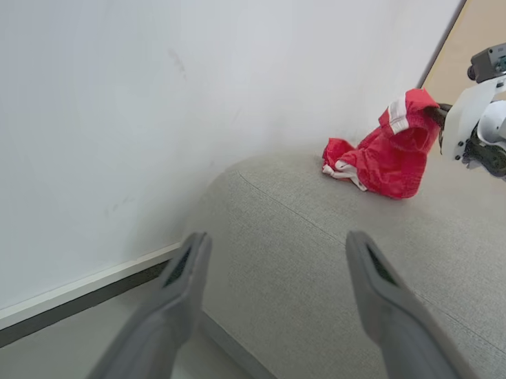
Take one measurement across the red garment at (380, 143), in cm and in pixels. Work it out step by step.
Physical span ≈ 13.2 cm
Edge pixels: (363, 190), (396, 101)
Apparent span = √((396 − 363)² + (190 − 101)²) = 95 px
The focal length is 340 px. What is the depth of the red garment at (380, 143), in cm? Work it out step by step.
Distance from the camera = focal length × physical span / apparent span = 340 × 13.2 / 95 = 47.2 cm
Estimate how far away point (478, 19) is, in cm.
136.0
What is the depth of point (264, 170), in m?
0.51
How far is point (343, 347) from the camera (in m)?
0.41
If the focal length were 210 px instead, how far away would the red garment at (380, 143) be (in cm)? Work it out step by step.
Distance from the camera = focal length × physical span / apparent span = 210 × 13.2 / 95 = 29.2 cm
